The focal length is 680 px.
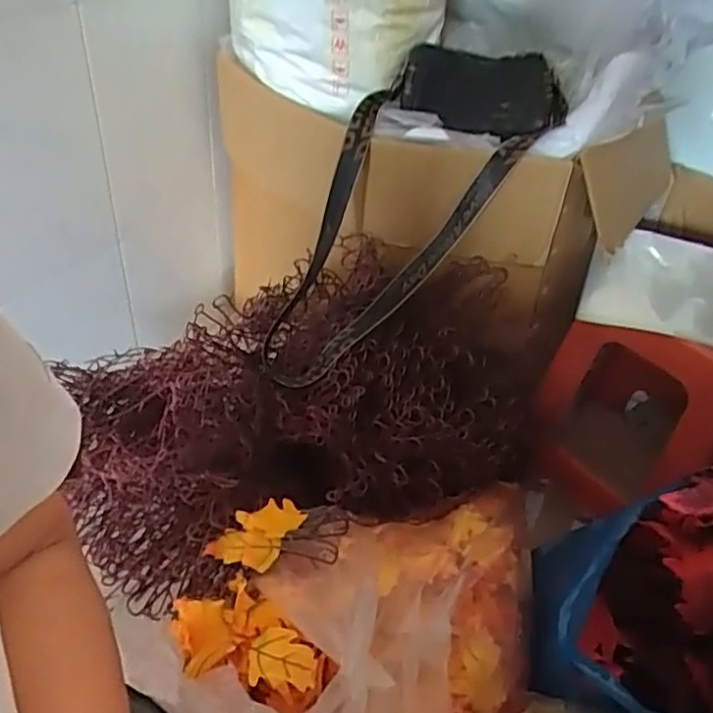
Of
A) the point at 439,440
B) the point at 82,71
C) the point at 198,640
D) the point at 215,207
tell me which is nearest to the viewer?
the point at 198,640

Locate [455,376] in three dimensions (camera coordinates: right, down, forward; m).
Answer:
(0.160, 0.033, 1.092)

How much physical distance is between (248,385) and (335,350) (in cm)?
15.8

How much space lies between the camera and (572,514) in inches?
51.91

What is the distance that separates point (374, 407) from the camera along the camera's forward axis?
41.42 inches

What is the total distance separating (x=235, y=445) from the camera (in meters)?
1.045

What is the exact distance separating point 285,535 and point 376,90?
66.5 centimetres

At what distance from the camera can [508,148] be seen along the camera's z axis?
0.953m

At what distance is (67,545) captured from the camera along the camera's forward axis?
1.120 ft

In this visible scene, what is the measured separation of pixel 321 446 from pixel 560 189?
51.5cm

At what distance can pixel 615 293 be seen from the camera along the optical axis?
1007mm

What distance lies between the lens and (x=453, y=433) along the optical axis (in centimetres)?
97.7

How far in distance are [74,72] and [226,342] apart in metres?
0.502

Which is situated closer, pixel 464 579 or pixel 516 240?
pixel 464 579

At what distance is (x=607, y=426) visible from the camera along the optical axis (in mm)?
1506

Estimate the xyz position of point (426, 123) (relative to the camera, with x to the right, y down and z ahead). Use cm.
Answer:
(10.2, -33.9, 98.2)

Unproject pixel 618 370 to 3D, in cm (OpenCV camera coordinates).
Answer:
(55.7, 3.0, 143.7)

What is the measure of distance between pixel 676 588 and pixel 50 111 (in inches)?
48.35

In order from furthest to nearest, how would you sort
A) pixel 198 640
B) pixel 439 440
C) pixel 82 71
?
pixel 82 71
pixel 439 440
pixel 198 640

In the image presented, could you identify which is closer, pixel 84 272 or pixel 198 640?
pixel 198 640

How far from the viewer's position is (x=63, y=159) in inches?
48.74

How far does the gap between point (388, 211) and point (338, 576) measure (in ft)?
1.882

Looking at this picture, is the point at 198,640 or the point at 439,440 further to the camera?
the point at 439,440
